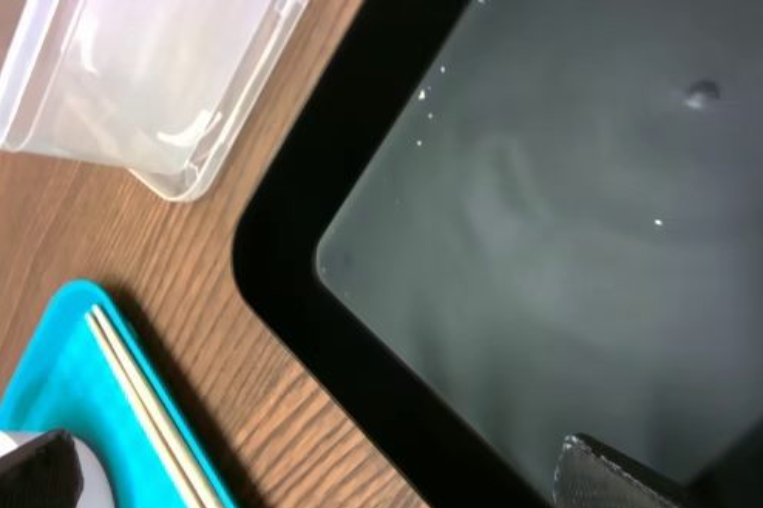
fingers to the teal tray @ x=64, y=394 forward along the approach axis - 196 mm
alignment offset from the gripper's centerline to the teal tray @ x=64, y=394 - Left: 168 mm and down: 138 mm
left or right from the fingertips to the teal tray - Left
